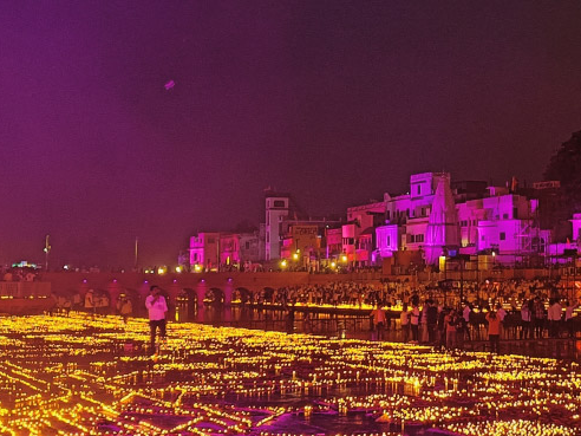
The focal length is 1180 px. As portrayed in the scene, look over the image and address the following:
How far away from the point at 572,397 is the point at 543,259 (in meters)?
57.3

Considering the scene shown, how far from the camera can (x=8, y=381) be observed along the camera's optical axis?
21375 mm

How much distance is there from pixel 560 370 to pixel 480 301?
26531 millimetres

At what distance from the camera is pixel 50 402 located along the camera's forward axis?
18.2 meters

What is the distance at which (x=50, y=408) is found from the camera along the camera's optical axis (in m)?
17.5

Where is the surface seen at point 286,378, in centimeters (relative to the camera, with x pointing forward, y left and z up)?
(2187, 6, -296)

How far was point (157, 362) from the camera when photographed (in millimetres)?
25548

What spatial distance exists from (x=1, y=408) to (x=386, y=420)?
5.55m

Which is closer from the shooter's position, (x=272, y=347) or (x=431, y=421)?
(x=431, y=421)

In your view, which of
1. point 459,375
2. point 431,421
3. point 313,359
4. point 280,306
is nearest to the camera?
point 431,421

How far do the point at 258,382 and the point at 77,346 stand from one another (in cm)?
1092

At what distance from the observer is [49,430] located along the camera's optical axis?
50.0 feet

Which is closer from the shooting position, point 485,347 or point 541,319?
point 485,347

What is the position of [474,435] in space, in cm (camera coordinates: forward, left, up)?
(1441, -227, -269)

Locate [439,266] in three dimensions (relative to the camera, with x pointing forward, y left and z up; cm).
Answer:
(7365, -941, -306)

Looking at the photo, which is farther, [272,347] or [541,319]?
[541,319]

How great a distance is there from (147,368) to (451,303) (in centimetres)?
2887

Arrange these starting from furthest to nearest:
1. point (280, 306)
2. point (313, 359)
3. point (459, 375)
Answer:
point (280, 306) > point (313, 359) > point (459, 375)

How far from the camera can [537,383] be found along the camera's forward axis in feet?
67.3

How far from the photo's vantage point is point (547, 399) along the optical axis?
58.9 feet

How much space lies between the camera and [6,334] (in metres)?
37.3

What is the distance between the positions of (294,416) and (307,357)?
34.9ft

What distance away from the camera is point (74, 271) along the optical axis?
8220 centimetres
